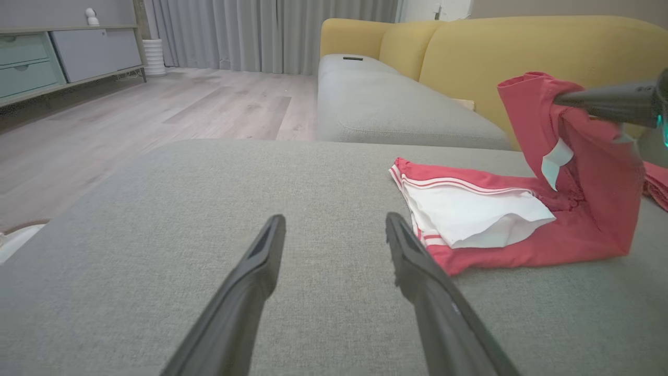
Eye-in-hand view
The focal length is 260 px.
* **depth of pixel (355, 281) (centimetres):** 22.2
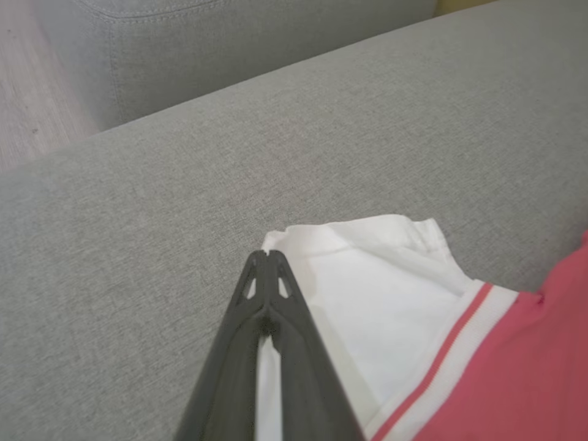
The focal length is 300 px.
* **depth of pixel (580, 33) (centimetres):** 31.1
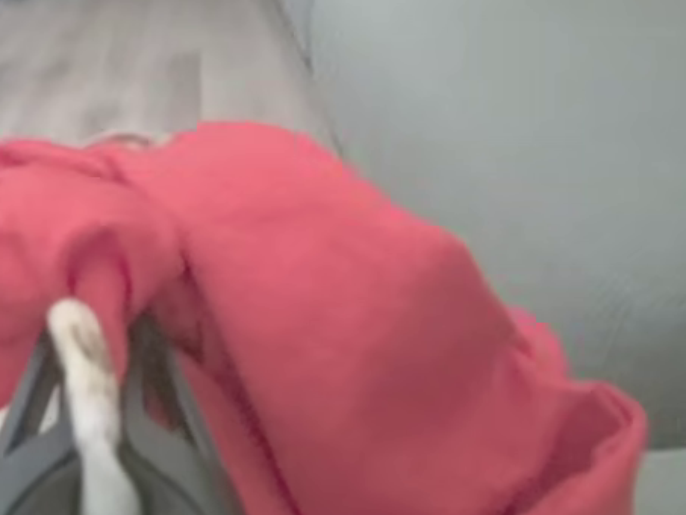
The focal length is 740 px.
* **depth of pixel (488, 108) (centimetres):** 77.7
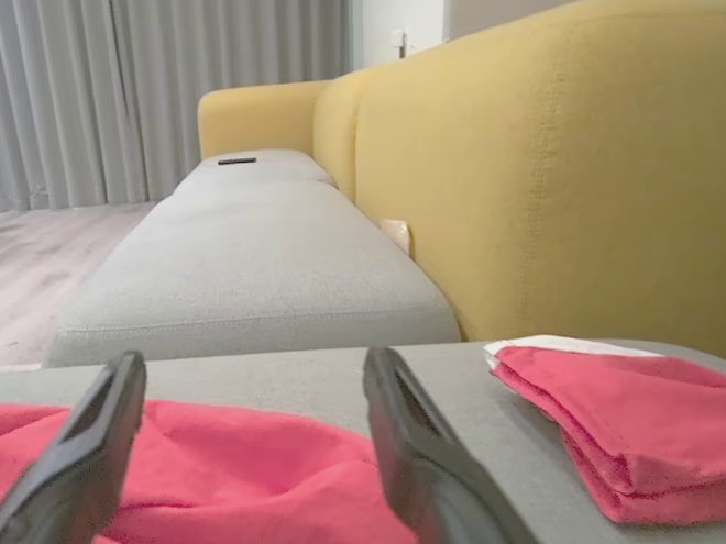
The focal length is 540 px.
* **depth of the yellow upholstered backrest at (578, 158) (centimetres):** 62.2
